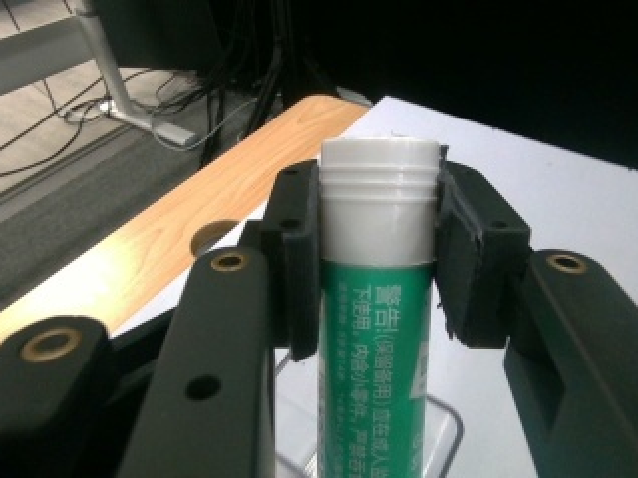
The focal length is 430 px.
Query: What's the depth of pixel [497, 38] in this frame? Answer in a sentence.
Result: Its depth is about 0.923 meters.
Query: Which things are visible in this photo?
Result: The photo shows a green and white glue stick, black gripper fingers, a wooden desk with a white covering, a clear object with a dark rim, a pale metal leg and some cables on the floor.
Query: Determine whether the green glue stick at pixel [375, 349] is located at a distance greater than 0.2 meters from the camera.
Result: nope
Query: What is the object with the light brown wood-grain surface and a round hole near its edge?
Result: A desk or table top.
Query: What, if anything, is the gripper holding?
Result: A green and white glue stick.
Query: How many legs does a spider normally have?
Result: Eight legs.
